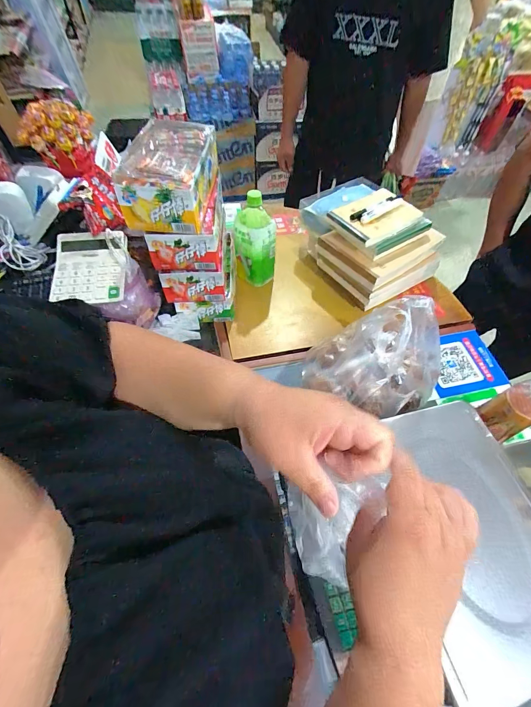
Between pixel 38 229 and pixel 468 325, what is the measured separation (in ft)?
3.274

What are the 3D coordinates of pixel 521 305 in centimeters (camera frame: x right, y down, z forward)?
(86.6, -15.8, 103.8)

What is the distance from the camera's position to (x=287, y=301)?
0.809 m

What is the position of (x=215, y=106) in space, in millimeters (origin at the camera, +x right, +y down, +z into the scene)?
(-283, -1442, 1970)

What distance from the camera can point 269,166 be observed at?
218.6 cm

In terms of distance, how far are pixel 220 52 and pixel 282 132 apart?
19.11 inches

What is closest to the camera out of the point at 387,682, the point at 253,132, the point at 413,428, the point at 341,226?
the point at 387,682

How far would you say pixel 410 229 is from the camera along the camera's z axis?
0.755 meters

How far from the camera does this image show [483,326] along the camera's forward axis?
113.1 cm

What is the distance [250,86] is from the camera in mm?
1955

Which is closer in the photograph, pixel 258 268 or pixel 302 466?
pixel 302 466

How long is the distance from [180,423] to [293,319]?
1.622 feet

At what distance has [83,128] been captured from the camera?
0.714 metres

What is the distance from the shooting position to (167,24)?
1818mm

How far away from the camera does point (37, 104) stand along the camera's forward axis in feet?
2.298

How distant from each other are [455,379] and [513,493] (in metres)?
0.245

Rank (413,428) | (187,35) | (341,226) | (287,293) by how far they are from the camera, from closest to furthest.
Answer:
(413,428) < (341,226) < (287,293) < (187,35)

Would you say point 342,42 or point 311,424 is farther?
point 342,42

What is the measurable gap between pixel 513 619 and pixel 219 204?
2.639 feet

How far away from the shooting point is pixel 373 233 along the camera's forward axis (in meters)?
0.725

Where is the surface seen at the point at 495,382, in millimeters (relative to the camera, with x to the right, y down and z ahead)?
(508, 66, 670)

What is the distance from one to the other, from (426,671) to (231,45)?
254.2cm

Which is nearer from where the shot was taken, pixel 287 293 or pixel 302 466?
pixel 302 466
